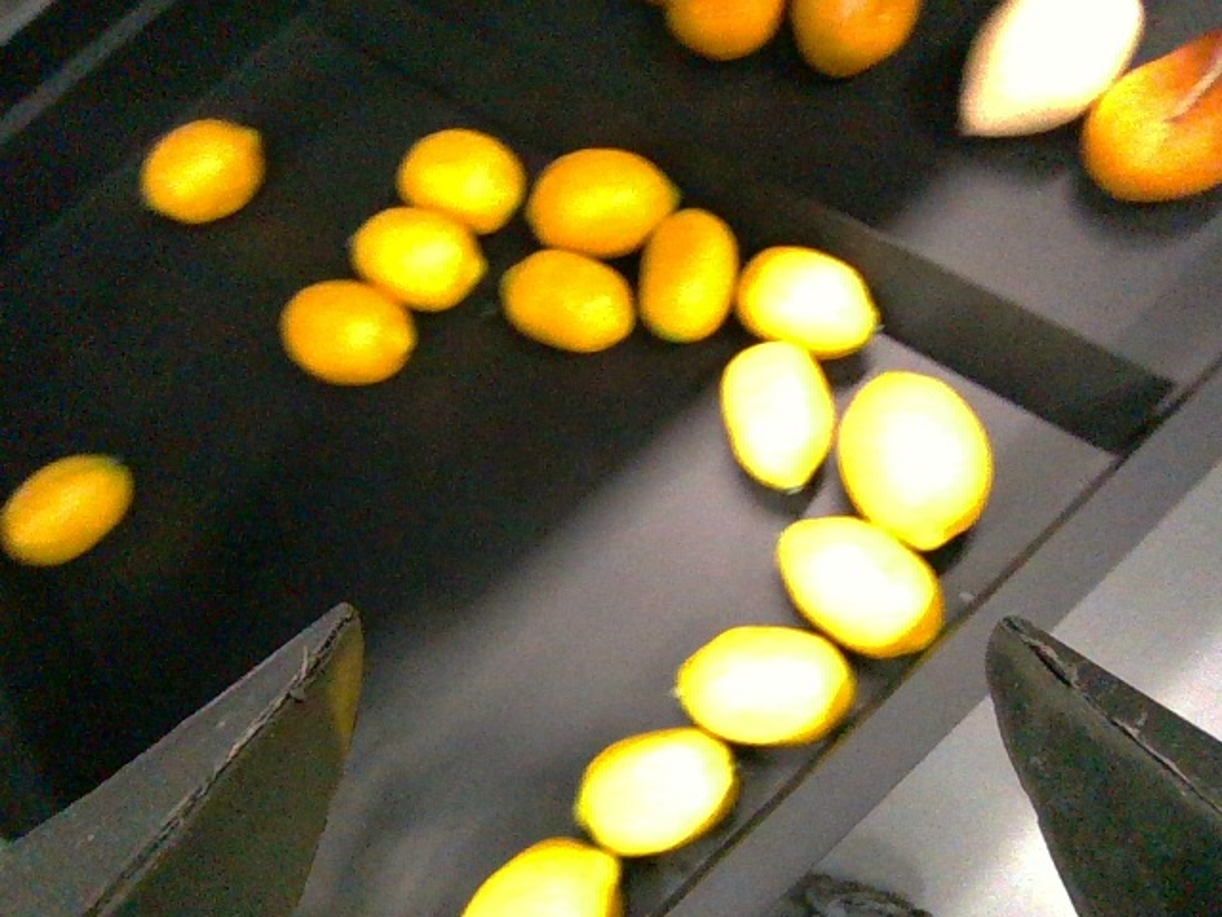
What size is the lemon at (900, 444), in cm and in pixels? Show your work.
True size ≈ 8.3 cm
Edges: (853, 397), (976, 520)
Apparent size = √((976 - 853)² + (520 - 397)²) = 174 px
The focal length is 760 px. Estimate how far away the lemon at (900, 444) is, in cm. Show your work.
Depth = focal length · true size / apparent size = 760 · 8.3 / 174 = 36.3 cm
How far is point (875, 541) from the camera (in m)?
0.341
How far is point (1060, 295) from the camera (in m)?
0.378
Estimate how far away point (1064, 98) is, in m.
0.394
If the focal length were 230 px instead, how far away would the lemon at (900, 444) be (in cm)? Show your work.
Depth = focal length · true size / apparent size = 230 · 8.3 / 174 = 11.0 cm
